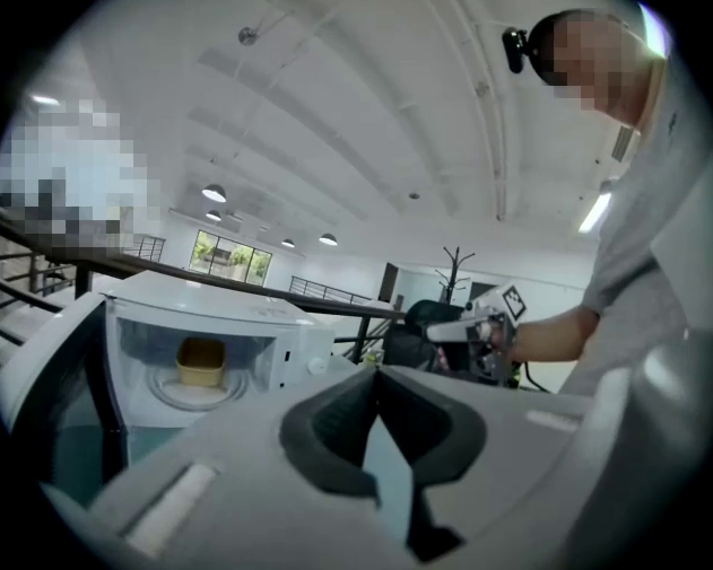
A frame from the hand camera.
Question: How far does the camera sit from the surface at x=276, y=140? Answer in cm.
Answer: I'd say 267.0 cm.

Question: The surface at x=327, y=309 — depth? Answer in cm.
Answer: About 87.4 cm from the camera.

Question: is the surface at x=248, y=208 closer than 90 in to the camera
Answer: no

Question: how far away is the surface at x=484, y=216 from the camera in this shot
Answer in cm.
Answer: 315.0 cm, roughly.

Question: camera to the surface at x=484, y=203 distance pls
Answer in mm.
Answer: The camera is 2806 mm from the surface at x=484, y=203.

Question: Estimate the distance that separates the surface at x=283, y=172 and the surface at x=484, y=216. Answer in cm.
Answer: roughly 481.5 cm

